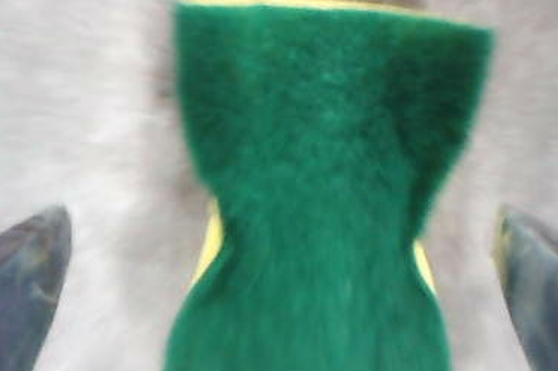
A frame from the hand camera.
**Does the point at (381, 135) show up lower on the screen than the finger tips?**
no

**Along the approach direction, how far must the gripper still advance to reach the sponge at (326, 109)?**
0.012 meters

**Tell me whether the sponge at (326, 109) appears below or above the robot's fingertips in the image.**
above

